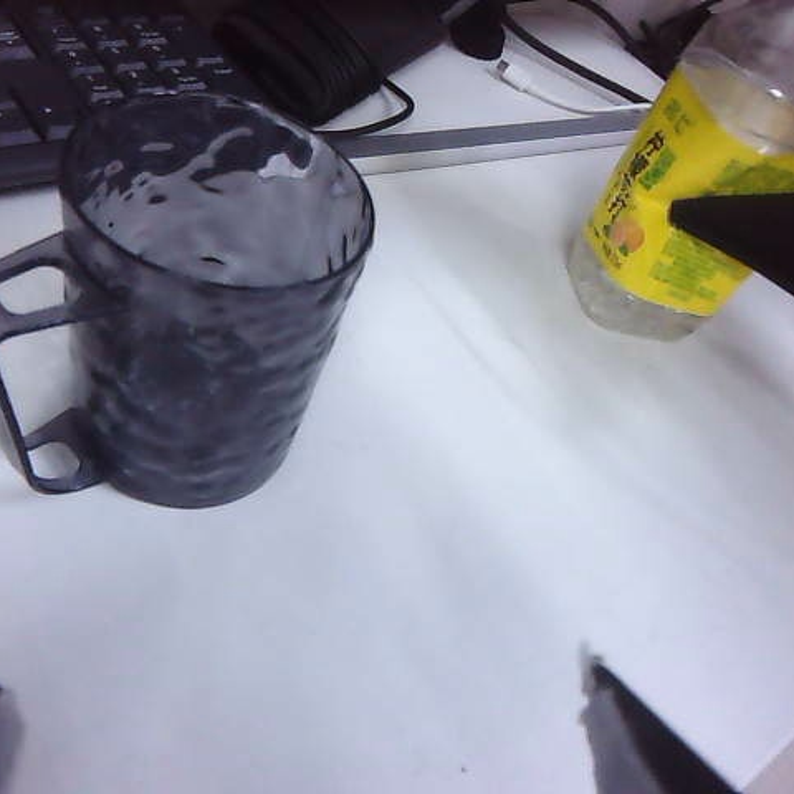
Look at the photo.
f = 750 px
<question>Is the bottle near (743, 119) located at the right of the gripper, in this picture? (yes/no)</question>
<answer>Yes</answer>
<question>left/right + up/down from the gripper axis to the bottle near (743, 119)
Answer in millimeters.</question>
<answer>The gripper should go 139 mm right and 36 mm up.</answer>
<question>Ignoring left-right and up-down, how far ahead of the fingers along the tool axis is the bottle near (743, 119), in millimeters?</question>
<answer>It's 217 mm.</answer>
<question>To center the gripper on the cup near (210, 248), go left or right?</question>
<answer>Looks like left.</answer>
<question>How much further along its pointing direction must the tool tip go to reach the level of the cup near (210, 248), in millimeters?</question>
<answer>141 mm from the fingertips.</answer>
